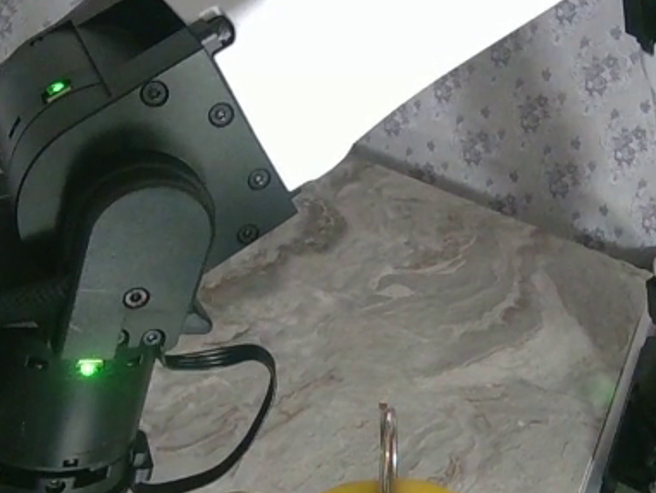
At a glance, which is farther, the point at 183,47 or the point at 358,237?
the point at 358,237

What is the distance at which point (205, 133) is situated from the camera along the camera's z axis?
17.6 cm

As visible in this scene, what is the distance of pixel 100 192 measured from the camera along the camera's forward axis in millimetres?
163

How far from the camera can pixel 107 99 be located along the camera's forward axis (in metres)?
0.165

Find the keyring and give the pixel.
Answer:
(388,449)

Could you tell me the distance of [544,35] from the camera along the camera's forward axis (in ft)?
2.454

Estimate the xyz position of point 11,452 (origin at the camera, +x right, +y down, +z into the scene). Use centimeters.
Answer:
(-9.3, 6.1, 20.3)

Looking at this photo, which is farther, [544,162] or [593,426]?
[544,162]

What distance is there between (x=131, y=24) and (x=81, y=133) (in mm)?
41

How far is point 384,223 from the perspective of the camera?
2.318ft

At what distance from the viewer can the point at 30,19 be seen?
813mm

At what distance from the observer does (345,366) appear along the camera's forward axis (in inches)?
20.02

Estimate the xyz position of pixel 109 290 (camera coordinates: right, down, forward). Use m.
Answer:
(-0.055, 0.011, 0.174)

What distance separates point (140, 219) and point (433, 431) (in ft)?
1.142

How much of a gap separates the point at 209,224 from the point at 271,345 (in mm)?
352

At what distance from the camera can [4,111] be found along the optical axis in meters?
0.190

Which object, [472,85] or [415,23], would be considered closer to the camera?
[415,23]

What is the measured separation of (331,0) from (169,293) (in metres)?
0.089
